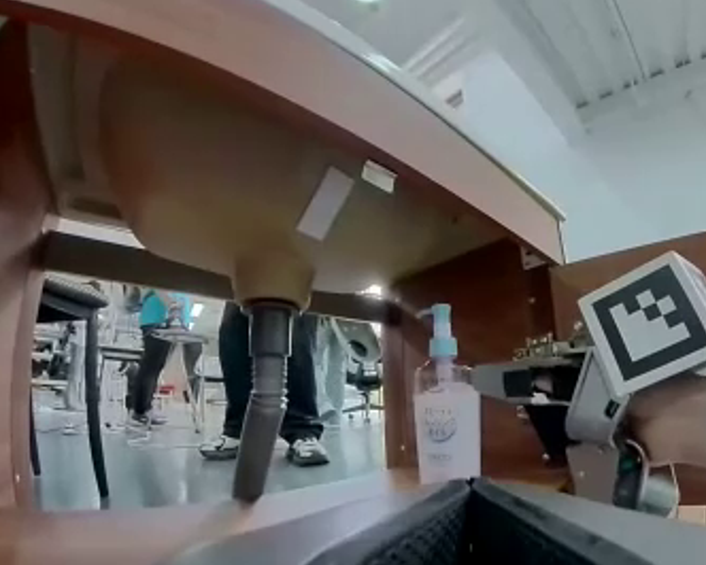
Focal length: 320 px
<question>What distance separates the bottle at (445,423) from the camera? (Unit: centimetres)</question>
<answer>25.8 centimetres</answer>
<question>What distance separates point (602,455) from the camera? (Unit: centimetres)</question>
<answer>13.6 centimetres</answer>
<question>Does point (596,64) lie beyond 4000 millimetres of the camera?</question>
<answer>No</answer>
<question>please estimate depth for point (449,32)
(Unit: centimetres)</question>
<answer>354.4 centimetres</answer>
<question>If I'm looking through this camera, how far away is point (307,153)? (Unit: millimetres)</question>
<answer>267 millimetres</answer>
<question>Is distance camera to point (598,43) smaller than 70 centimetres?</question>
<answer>No</answer>
